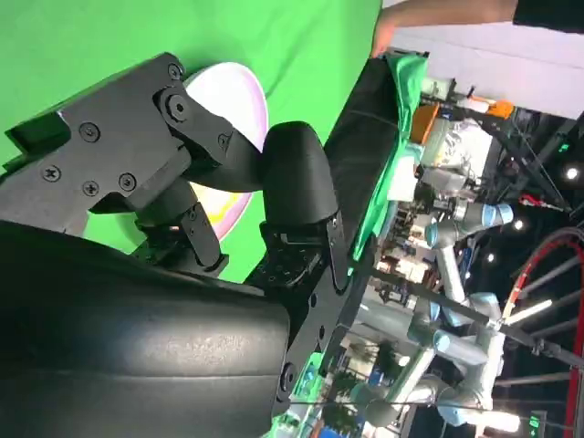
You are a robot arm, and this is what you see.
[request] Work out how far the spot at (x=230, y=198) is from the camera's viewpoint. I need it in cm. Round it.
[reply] 36 cm.
